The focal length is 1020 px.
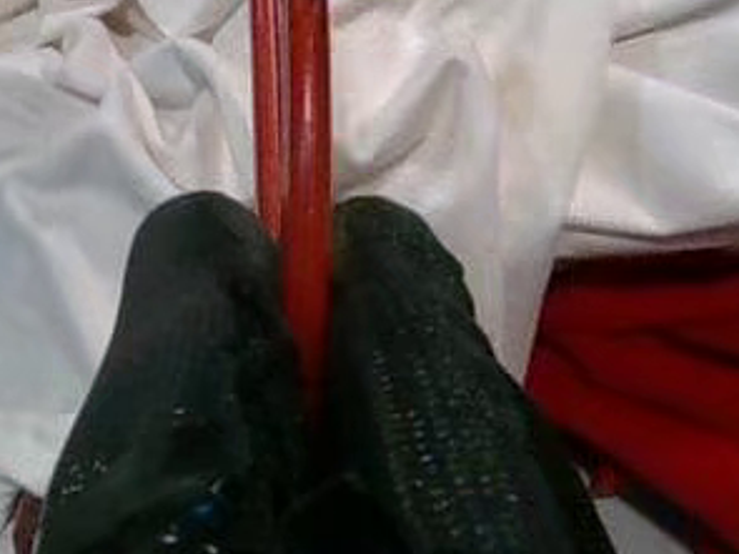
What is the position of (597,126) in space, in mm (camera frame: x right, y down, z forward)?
(44, -30, 206)

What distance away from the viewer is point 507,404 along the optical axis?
6.9 cm

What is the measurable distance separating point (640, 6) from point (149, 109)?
10.8 centimetres

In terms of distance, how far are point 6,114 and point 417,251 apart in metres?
0.215

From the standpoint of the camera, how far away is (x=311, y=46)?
8.9 cm

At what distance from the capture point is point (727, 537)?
20.6 cm

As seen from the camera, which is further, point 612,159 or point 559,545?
point 612,159

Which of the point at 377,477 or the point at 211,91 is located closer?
the point at 377,477

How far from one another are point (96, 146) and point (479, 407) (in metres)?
0.148

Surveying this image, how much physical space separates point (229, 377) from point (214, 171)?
132 mm

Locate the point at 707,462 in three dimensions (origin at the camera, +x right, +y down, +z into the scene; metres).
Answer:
(0.064, 0.035, 0.210)

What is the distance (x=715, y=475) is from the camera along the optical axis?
20.9 centimetres

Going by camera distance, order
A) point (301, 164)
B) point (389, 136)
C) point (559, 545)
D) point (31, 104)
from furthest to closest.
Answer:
point (31, 104) > point (389, 136) > point (301, 164) > point (559, 545)

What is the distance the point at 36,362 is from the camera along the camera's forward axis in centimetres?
20.2

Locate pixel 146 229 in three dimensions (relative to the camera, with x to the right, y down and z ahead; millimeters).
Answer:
(-20, -4, 87)

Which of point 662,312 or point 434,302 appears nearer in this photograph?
point 434,302

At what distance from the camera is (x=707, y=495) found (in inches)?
8.18

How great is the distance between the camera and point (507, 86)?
20.0 centimetres

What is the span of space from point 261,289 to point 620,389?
0.159 metres

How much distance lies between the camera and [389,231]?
85 mm

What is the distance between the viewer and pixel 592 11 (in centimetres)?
21.3

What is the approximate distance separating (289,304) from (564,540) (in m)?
0.027

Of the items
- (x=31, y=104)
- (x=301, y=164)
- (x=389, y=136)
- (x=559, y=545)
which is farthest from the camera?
(x=31, y=104)
